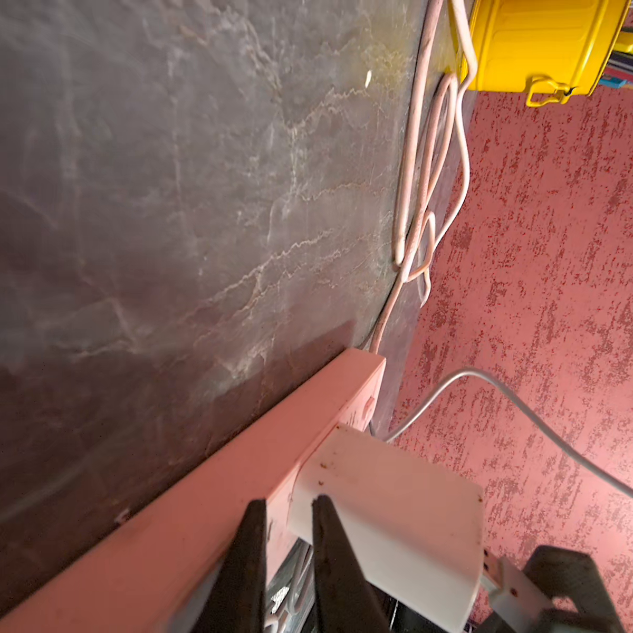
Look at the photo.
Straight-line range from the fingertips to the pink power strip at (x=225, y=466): 2.8 centimetres.
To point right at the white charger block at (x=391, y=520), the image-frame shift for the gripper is down.
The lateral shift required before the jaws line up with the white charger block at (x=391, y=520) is 3.0 centimetres to the right.
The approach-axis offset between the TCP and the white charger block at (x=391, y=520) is 0.7 centimetres.
